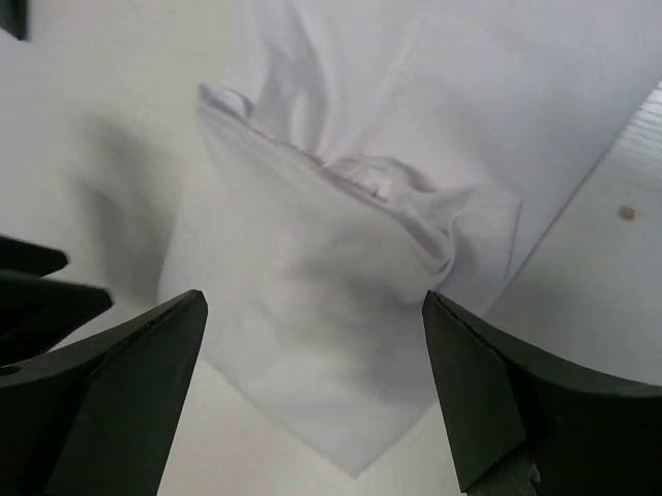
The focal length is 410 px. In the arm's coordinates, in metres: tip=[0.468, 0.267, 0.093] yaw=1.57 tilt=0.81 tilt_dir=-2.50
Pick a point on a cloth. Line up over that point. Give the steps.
Cloth: at (451, 121)
Going straight down, the gripper lands at: (398, 252)
Error right in the image ≈ 0.023 m
Error up in the image ≈ 0.065 m
Image right, in the arm's axes = (cos(yaw), sin(yaw)) = (cos(1.57), sin(1.57)) = (0.001, 1.000)
Image up, in the arm's axes = (-sin(yaw), cos(yaw)) = (-1.000, 0.001)
Move = error right × image right + error up × image up = 0.023 × (0.001, 1.000) + 0.065 × (-1.000, 0.001) = (-0.065, 0.023) m
Target = tip + move = (0.468, 0.267) + (-0.065, 0.023) = (0.403, 0.290) m
Length of the move = √((-0.065)² + 0.023²) = 0.069 m
Lined up before moving (within 0.02 m)? 0.069 ≥ 0.02, so no
